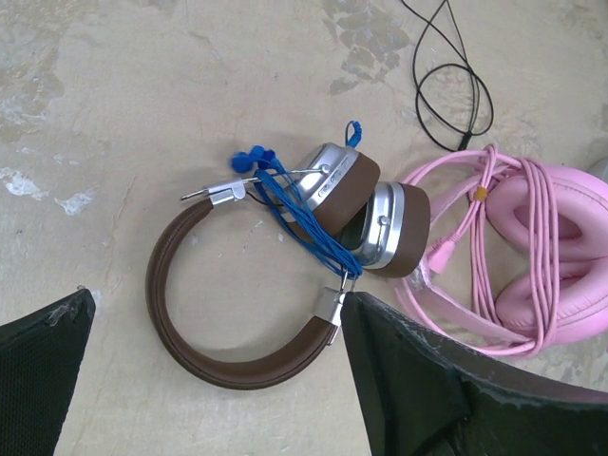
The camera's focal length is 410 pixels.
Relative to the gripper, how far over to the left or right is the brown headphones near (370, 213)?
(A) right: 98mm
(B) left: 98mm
A
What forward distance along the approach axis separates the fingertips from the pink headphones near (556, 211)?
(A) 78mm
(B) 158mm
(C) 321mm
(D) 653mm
B
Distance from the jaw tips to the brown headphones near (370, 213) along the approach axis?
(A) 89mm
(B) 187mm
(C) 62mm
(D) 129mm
D
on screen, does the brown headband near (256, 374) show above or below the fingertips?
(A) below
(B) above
A
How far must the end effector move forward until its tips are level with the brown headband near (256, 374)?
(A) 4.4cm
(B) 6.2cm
A
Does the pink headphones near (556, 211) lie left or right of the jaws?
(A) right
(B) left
A
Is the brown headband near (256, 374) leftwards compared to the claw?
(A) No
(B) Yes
A
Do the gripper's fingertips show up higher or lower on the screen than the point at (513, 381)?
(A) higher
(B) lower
A
